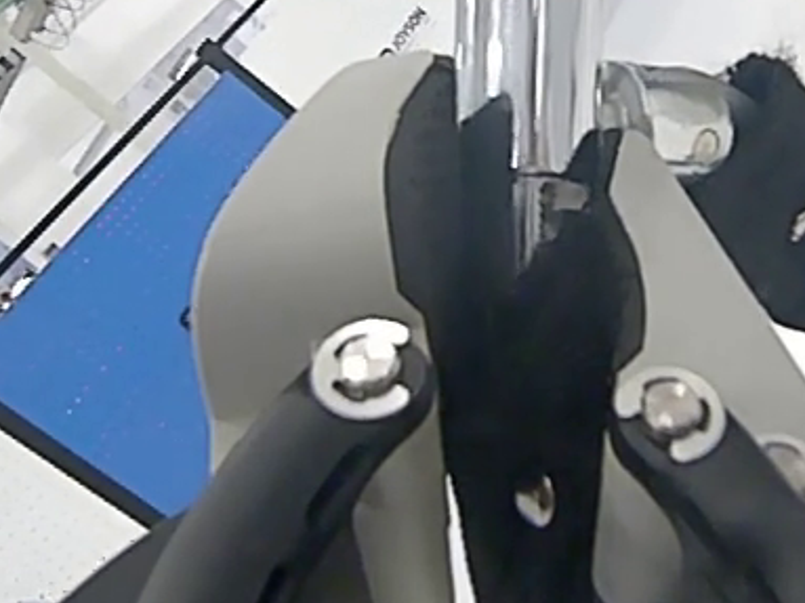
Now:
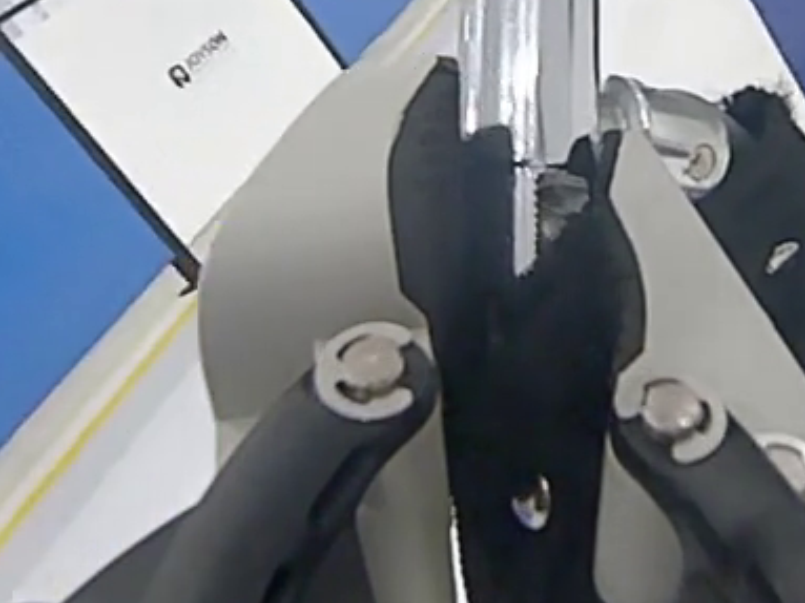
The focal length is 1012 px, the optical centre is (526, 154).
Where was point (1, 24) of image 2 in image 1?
[223, 44]
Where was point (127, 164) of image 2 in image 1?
hidden
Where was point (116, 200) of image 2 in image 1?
hidden
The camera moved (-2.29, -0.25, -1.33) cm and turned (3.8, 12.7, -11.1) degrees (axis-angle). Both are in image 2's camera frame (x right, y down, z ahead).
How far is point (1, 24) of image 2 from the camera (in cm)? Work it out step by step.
In image 1: (223, 44)
Lens distortion: too large to triangulate
Estimated depth ≈ 342.2 cm
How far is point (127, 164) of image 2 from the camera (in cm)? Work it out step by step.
In image 1: hidden, so can't triangulate
Estimated depth ≈ 365.6 cm
